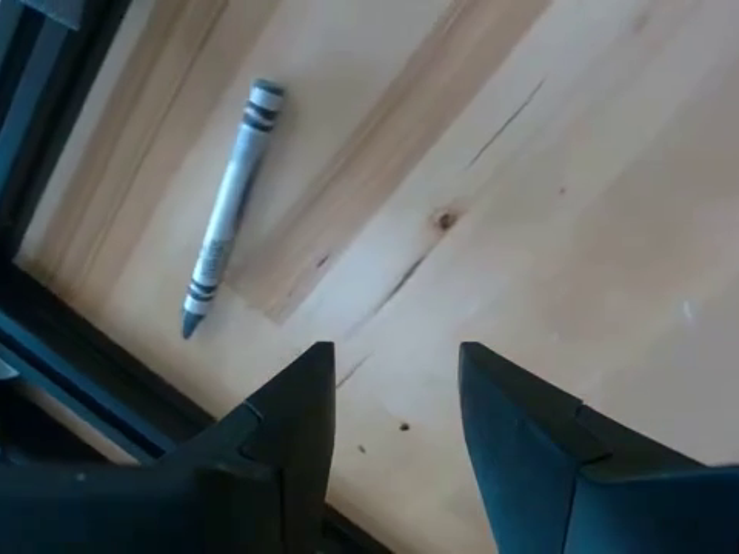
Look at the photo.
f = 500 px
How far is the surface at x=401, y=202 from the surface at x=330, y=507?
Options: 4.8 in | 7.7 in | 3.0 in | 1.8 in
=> 4.8 in
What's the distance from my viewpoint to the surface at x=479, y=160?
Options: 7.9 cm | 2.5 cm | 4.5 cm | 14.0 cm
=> 14.0 cm
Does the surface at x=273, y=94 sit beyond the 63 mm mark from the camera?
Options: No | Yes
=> Yes
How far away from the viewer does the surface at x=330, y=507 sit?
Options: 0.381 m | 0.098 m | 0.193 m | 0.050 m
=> 0.193 m
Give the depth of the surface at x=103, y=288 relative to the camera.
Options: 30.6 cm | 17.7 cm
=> 17.7 cm
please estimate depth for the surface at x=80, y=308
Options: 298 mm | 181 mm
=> 181 mm
